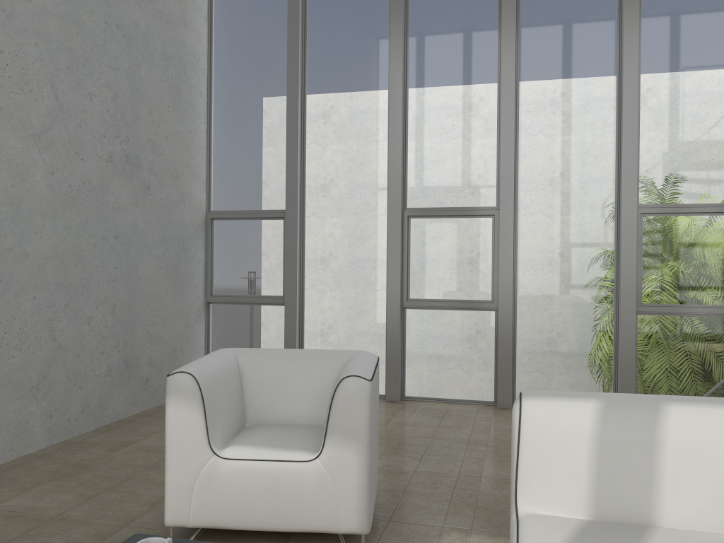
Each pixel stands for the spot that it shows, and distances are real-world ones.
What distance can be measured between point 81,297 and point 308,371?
200 cm

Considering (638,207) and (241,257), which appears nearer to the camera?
(638,207)

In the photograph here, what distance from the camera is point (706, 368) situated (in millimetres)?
4765

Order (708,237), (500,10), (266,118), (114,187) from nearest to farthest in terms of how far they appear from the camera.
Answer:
(114,187) → (708,237) → (500,10) → (266,118)

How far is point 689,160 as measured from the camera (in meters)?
4.79

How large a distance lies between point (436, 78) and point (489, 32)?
557 millimetres

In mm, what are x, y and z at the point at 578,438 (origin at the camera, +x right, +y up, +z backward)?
(664, -512, -1921)

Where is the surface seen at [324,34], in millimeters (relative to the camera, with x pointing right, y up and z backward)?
(-332, 2077, -5507)

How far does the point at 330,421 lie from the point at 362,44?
394 cm

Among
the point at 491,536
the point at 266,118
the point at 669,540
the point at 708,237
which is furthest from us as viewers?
the point at 266,118

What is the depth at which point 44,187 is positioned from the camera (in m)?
3.79

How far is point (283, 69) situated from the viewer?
5.60 metres

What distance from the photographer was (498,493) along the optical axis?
10.2 feet

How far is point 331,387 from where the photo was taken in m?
2.93

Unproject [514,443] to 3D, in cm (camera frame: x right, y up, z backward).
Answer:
(48, -55, -199)

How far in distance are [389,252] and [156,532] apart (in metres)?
3.11

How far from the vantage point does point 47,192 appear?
381cm

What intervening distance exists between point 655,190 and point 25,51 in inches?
175

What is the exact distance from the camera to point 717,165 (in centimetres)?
475

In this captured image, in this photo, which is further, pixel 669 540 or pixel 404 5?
pixel 404 5

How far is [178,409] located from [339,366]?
2.62 ft

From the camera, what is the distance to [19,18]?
141 inches

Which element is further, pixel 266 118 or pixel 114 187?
pixel 266 118
